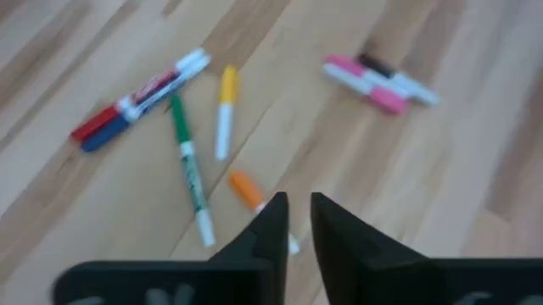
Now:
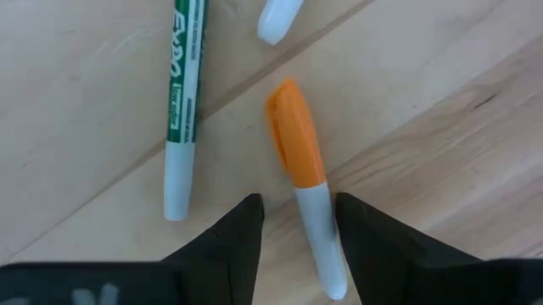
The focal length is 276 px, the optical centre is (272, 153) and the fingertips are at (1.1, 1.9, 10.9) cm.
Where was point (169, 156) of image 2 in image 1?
[199, 217]
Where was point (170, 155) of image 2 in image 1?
[200, 216]
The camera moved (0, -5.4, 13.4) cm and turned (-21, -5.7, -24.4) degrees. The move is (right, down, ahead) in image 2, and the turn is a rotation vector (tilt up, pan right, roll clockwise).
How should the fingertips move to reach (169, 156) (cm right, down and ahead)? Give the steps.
Same point in image 1: (199, 217)
Lens distortion: small
With the camera's turn undone = (199, 217) rotated by (21, 5.7, 24.4) degrees = (229, 88)
Shift in y = 88 - 156 = -68 px
Pixels from centre = 88 - 153 = -65 px
Depth = (focal length * move down - pixels from centre * move ahead) / shift = (276 * (-5.4) - (-65) * 13.4) / (-68) = (-1490.4 - (-871)) / (-68) = -619.4 / (-68) = 9.1 cm
Right of the camera = (x - centre x) * depth / focal length = (169 - 272) * 9.1 / 276 = -3.4 cm
Down from the camera = (y - centre y) * depth / focal length = (156 - 153) * 9.1 / 276 = 0.1 cm
Offset = (right, down, depth) - fingertips = (-3.4, 0.1, 9.1) - (1.1, 1.9, 10.9) = (-4.5, -1.8, -1.8) cm
Between the fingers? no
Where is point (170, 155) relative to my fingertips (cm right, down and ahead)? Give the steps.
Same point in image 1: (200, 216)
Lens distortion: small
With the camera's turn undone = (200, 216) rotated by (21, 5.7, 24.4) degrees = (230, 87)
Shift in y = 87 - 155 = -68 px
Pixels from centre = 87 - 153 = -66 px
Depth = (focal length * move down - pixels from centre * move ahead) / shift = (276 * (-5.4) - (-66) * 13.4) / (-68) = (-1490.4 - (-884.4)) / (-68) = -606 / (-68) = 8.9 cm
Right of the camera = (x - centre x) * depth / focal length = (170 - 272) * 8.9 / 276 = -3.3 cm
Down from the camera = (y - centre y) * depth / focal length = (155 - 153) * 8.9 / 276 = 0.1 cm
Offset = (right, down, depth) - fingertips = (-3.3, 0.1, 8.9) - (1.1, 1.9, 10.9) = (-4.4, -1.8, -2.0) cm
Between the fingers? no
